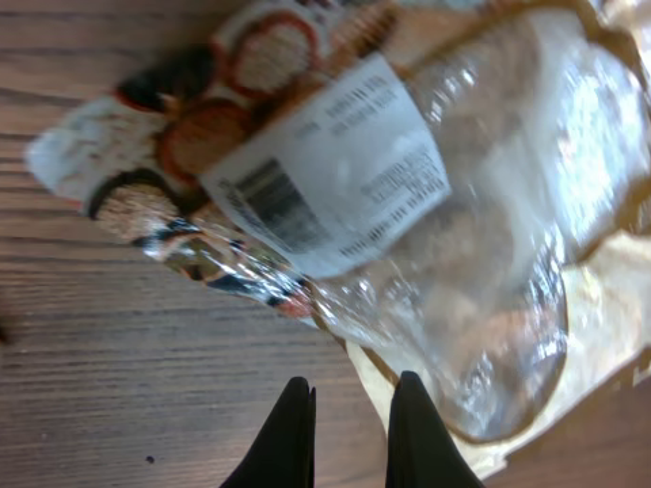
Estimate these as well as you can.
Is the spot at pixel x=128, y=365 more distant from the camera than 0.098 m?

yes

Is the spot at pixel x=52, y=235 more distant from the camera than 0.2 m?

no

Is the spot at pixel x=162, y=75 more distant from the camera than 0.2 m?

no

